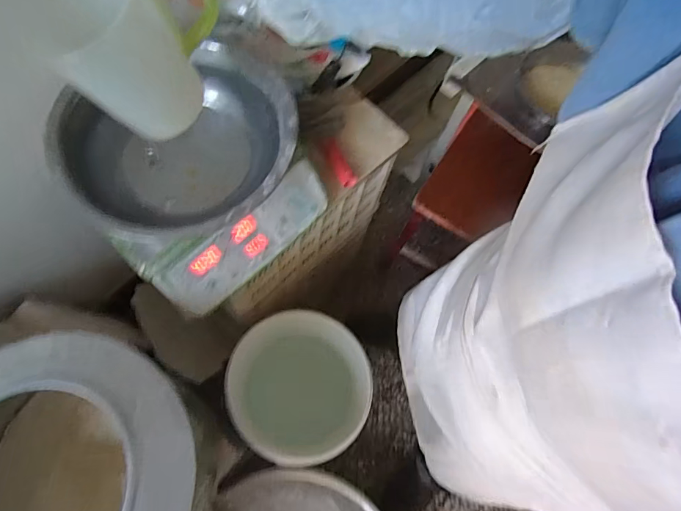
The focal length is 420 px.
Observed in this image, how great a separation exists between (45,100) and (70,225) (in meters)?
0.270

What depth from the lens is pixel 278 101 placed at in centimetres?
62.7

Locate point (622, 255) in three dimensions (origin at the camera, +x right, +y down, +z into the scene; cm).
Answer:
(11.9, 0.0, 18.9)

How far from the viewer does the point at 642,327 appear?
0.584ft

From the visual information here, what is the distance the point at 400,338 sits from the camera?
0.946 metres

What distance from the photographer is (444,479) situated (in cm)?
78.4

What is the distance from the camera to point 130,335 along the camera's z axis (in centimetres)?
103.3

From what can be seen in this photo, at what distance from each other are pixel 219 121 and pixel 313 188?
19.3 cm

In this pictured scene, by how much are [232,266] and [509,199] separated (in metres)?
0.637

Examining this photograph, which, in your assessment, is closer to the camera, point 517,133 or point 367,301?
point 517,133

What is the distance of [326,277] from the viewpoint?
59.26 inches

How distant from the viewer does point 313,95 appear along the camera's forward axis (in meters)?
0.740

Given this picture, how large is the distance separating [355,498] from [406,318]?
49.0 cm

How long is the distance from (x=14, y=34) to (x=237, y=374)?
698 mm

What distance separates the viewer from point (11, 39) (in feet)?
1.871

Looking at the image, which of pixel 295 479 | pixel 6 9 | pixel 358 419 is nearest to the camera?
pixel 6 9

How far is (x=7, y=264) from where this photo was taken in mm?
789

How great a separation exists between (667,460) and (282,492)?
1.184 m

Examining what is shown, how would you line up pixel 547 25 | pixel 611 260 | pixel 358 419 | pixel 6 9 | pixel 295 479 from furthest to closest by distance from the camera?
pixel 295 479
pixel 358 419
pixel 6 9
pixel 547 25
pixel 611 260

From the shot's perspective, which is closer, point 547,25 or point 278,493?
point 547,25

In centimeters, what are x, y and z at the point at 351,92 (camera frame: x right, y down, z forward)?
(1.9, -33.7, 86.6)

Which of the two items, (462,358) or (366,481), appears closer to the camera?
(462,358)

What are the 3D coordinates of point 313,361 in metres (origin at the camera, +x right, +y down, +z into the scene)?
(-0.062, 0.236, 0.930)
